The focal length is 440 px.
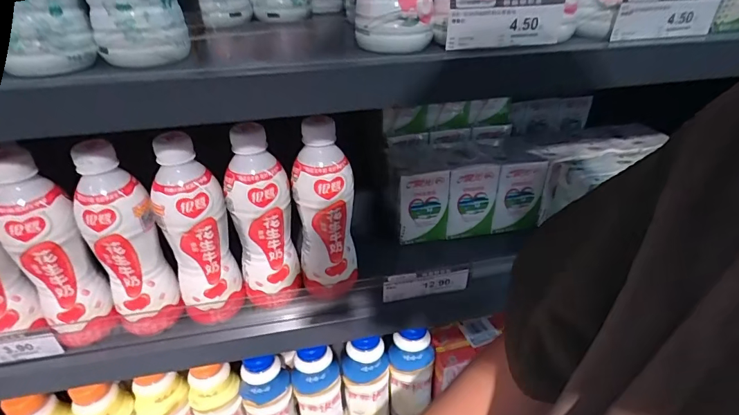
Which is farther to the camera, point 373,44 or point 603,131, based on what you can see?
point 603,131

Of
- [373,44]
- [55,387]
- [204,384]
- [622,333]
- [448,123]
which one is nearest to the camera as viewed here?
[622,333]

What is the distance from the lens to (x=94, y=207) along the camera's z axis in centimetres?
38.1

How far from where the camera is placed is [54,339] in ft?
1.44

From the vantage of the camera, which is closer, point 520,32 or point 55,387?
point 520,32

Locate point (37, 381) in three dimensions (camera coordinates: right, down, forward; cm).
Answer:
(-34.2, 17.9, 44.9)

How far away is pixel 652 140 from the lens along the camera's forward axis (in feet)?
2.00

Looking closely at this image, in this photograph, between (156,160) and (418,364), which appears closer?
(156,160)

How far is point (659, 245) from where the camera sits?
0.701 feet

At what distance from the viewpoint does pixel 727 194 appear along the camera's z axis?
19.6 centimetres

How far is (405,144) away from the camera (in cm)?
63.7

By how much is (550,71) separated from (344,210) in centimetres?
23.4

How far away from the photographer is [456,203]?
22.58 inches

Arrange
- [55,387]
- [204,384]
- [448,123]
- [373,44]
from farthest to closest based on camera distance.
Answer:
[448,123] > [204,384] > [55,387] > [373,44]

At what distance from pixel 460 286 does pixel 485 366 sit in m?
0.12

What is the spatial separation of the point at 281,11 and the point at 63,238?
32.0 cm

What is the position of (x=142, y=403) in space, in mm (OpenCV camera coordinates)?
(-295, 254, 566)

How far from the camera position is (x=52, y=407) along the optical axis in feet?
1.76

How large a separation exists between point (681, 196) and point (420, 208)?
37.0 centimetres

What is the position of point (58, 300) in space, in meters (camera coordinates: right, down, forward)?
(-0.302, 0.090, 0.424)

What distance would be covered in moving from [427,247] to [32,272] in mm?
437

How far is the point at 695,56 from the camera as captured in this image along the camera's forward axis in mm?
411

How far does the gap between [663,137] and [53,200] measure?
73.3cm
